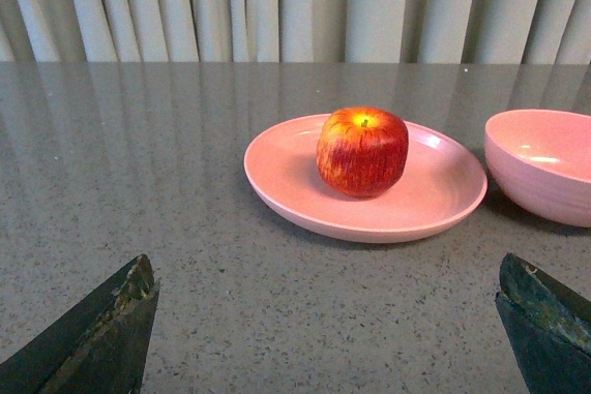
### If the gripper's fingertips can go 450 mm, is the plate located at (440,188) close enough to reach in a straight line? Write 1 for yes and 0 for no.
1

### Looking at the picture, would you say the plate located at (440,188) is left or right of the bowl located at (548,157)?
Left

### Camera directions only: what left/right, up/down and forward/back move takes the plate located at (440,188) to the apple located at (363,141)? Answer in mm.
74 mm to the left / 36 mm up / 49 mm back

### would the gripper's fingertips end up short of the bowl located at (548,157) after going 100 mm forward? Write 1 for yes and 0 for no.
1

